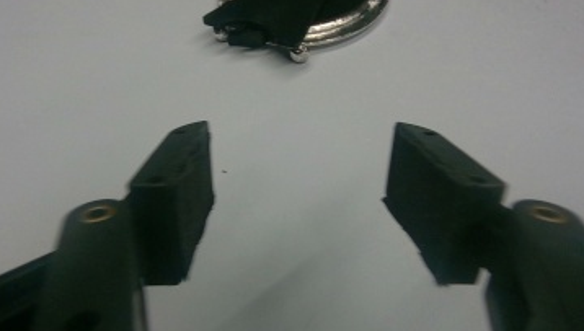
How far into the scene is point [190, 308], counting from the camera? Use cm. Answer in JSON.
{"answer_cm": 12.6}
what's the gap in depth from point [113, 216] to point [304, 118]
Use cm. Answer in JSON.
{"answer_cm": 12.3}
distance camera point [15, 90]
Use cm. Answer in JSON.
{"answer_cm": 19.5}
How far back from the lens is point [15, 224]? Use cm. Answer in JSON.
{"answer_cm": 14.1}
